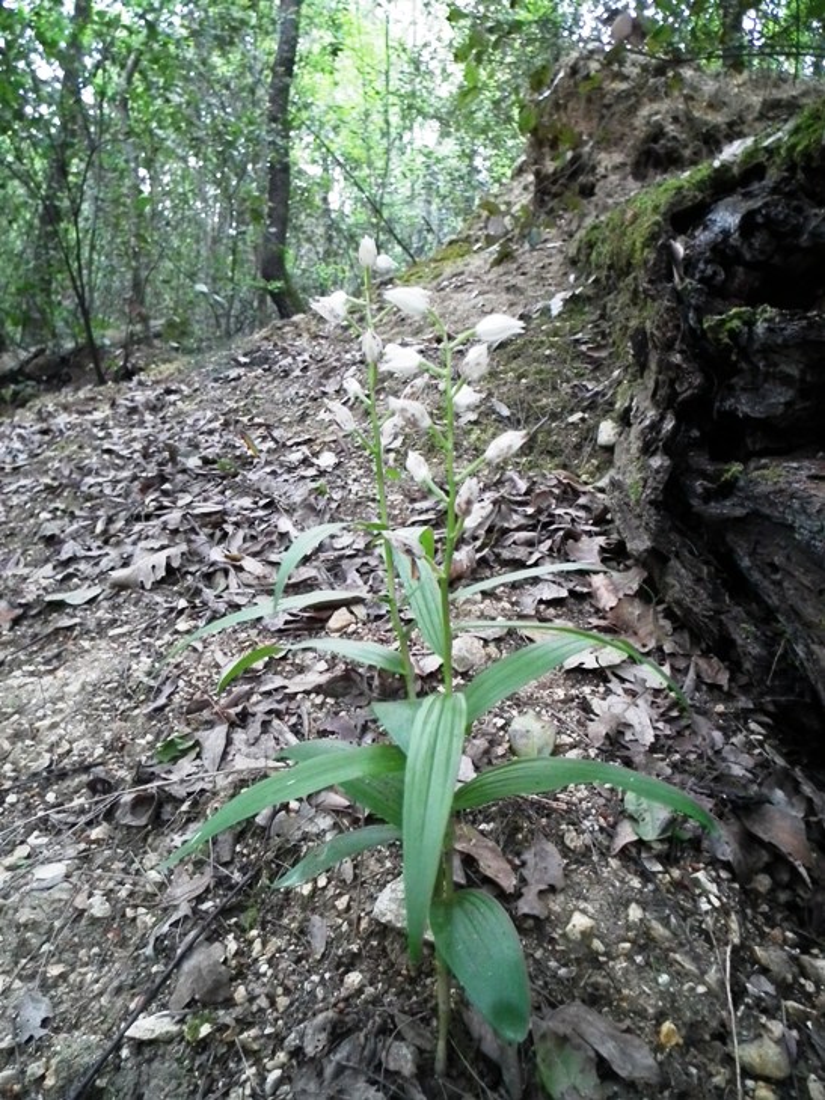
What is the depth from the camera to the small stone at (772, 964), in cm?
40.0
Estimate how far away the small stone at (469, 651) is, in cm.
61.3
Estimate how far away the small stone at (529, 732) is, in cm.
52.5
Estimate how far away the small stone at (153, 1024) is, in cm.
39.5
